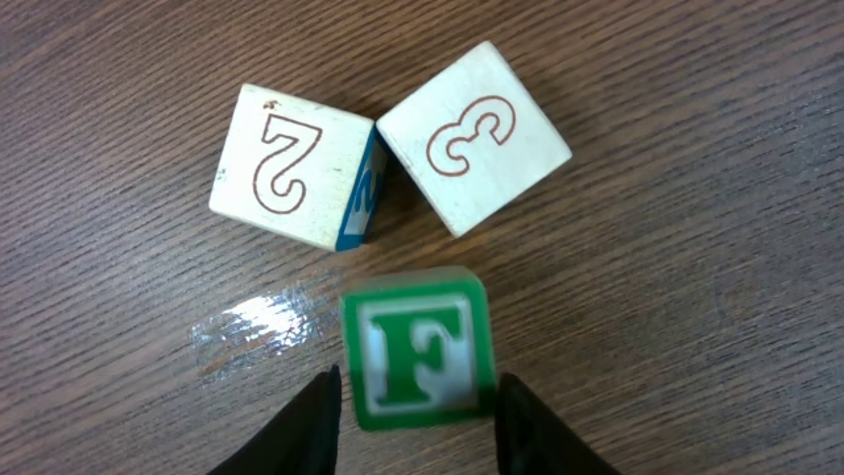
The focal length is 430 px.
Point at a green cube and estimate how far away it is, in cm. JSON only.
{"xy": [417, 337], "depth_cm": 8.9}
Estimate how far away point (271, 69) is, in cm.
12.2
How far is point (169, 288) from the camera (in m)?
0.126
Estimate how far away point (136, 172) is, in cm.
12.6
